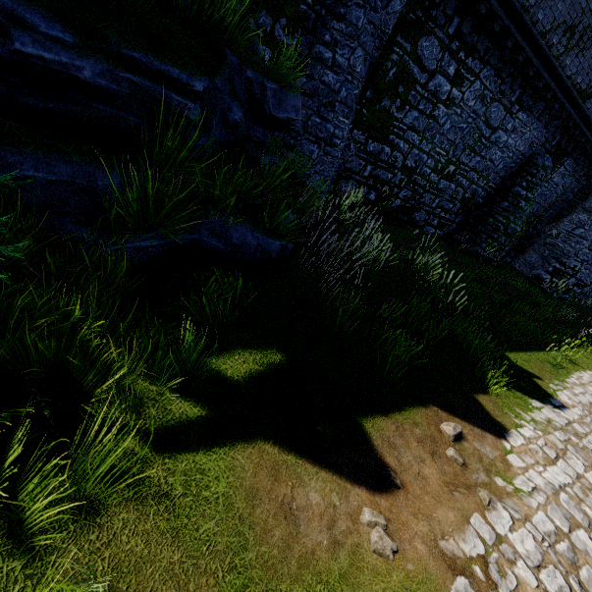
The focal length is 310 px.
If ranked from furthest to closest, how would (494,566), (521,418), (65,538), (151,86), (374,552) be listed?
(521,418) → (151,86) → (494,566) → (374,552) → (65,538)

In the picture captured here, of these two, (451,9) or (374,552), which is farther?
(451,9)

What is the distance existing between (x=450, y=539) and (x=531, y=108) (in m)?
17.5

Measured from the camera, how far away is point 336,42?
28.9ft

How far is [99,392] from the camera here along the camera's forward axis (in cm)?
261

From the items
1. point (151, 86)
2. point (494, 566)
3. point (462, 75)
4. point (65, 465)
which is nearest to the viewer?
point (65, 465)

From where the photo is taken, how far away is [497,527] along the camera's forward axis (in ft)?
11.2

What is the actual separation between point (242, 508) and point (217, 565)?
0.43 metres

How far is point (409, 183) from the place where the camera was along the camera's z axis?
1427 cm

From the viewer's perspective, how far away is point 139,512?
220cm

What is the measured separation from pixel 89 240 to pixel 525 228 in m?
24.9

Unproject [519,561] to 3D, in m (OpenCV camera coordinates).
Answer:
(2.24, 2.65, 3.19)

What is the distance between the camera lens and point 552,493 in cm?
428

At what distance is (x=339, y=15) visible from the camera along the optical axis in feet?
28.3

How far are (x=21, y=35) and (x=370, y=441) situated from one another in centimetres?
555

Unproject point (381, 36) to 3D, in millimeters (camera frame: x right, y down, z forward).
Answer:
(2612, -7983, 9766)

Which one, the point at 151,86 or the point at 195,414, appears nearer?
the point at 195,414

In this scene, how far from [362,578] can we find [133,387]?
246cm

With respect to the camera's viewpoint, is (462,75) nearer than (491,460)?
No

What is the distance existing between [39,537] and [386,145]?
45.6 feet

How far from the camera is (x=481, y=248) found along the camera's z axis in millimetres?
17537

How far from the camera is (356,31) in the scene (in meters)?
8.77

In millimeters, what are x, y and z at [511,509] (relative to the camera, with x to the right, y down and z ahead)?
(2561, 2531, 3781)
